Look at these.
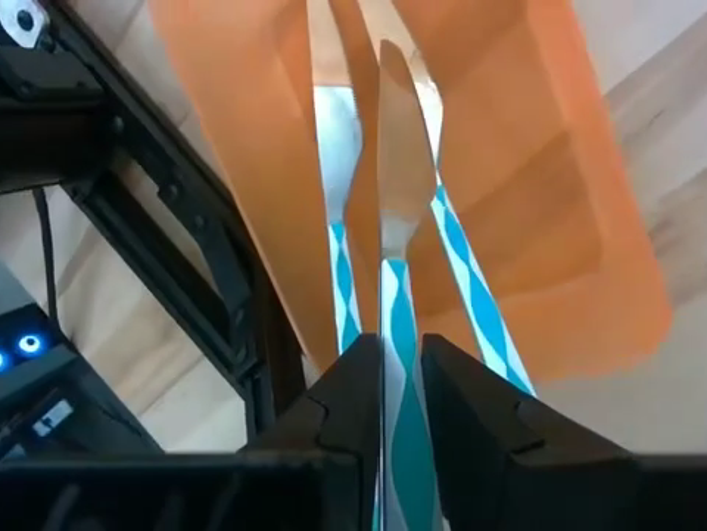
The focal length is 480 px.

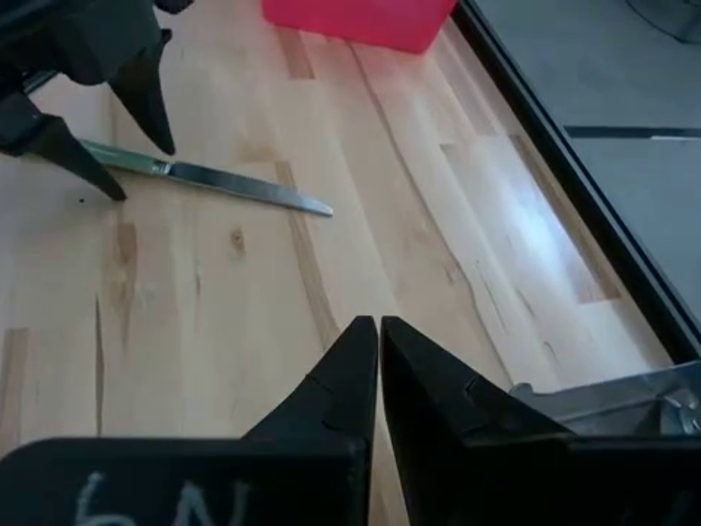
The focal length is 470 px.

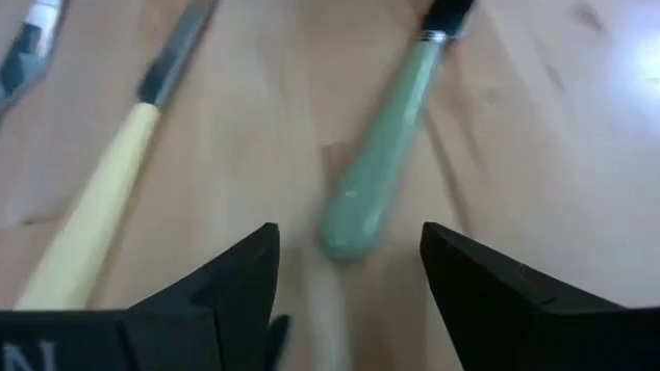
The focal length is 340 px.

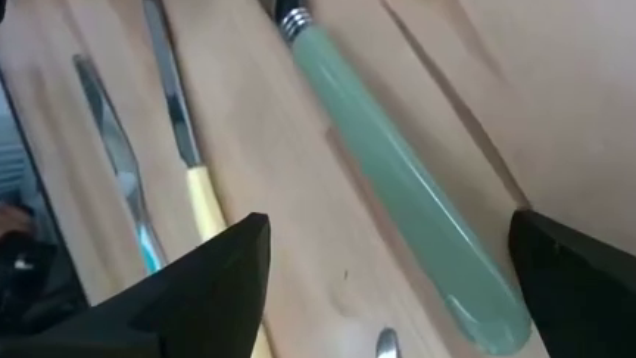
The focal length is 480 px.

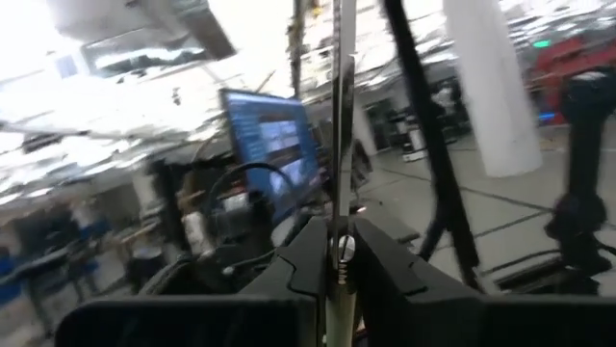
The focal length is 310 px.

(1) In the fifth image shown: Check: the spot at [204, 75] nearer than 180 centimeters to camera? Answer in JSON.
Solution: {"value": false}
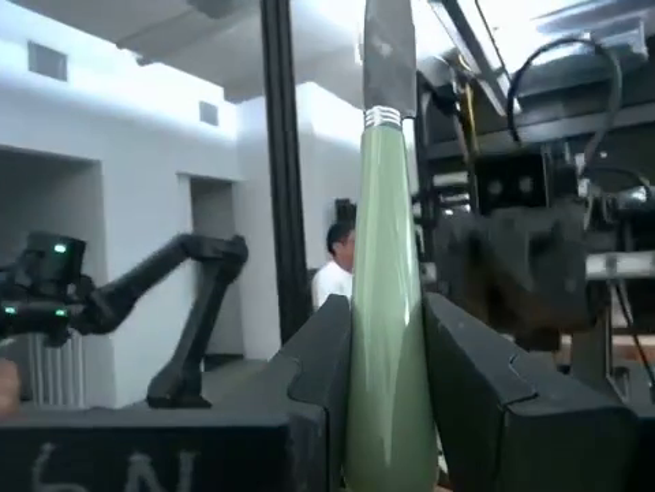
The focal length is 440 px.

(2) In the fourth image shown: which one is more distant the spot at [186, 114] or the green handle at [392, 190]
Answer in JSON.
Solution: {"value": "spot at [186, 114]"}
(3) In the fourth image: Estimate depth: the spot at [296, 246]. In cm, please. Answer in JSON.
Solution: {"value_cm": 14.8}
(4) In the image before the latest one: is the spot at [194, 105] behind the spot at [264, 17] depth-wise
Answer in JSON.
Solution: {"value": true}
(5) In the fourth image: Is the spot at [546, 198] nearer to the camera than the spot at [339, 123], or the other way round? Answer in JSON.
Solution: {"value": "spot at [546, 198]"}
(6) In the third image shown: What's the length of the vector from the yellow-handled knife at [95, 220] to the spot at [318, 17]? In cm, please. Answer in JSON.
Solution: {"value_cm": 13.3}
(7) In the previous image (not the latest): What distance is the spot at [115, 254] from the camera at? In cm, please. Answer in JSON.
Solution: {"value_cm": 422.2}
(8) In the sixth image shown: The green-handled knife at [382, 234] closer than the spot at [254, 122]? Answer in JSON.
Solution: {"value": true}
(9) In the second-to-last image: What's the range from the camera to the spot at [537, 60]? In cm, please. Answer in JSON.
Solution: {"value_cm": 458.3}
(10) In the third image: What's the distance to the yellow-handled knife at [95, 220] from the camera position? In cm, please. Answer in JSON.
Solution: {"value_cm": 12.1}
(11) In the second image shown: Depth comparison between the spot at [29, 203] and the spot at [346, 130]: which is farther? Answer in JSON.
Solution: {"value": "spot at [346, 130]"}
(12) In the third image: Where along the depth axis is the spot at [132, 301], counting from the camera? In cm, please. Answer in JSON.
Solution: {"value_cm": 11.2}
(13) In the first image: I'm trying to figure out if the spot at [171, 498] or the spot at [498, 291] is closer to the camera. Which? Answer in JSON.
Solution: {"value": "spot at [171, 498]"}
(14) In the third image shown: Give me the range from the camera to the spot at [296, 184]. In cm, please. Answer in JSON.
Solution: {"value_cm": 12.6}
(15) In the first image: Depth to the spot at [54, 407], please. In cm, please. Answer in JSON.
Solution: {"value_cm": 149.9}
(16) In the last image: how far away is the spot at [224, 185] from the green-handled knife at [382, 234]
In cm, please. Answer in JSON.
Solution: {"value_cm": 502.3}
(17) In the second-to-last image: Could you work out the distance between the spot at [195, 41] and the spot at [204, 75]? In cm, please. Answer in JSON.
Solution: {"value_cm": 51.9}
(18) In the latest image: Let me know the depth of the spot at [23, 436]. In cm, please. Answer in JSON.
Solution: {"value_cm": 3.4}
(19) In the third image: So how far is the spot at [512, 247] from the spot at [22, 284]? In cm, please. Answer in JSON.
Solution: {"value_cm": 17.1}
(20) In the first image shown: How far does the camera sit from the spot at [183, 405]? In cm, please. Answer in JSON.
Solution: {"value_cm": 33.6}
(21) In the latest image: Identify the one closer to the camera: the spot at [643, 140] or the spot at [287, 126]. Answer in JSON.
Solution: {"value": "spot at [287, 126]"}
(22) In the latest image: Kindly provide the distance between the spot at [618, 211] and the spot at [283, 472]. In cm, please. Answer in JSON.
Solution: {"value_cm": 25.1}
